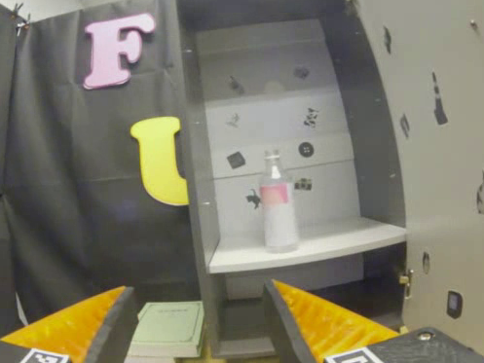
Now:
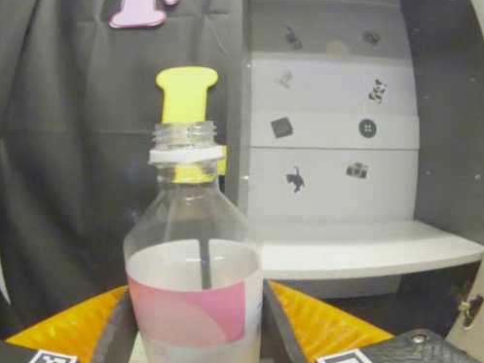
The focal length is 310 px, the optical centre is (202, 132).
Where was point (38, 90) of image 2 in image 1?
[30, 148]
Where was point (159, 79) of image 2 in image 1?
[132, 131]
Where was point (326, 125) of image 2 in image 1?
[272, 152]
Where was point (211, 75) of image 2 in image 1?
[175, 123]
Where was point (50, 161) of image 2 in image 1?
[50, 208]
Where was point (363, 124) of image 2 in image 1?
[302, 146]
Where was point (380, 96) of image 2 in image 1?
[313, 121]
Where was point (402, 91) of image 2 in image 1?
[333, 114]
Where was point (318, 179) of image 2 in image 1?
[272, 196]
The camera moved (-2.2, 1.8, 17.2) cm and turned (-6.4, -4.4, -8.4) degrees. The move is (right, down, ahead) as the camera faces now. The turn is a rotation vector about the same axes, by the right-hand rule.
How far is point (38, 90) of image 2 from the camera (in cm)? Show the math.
In image 1: (30, 148)
Lens distortion: too large to triangulate
Depth by eye: about 90.5 cm
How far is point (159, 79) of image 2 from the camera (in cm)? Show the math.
In image 1: (132, 131)
Lens distortion: too large to triangulate
Depth by eye: about 88.4 cm
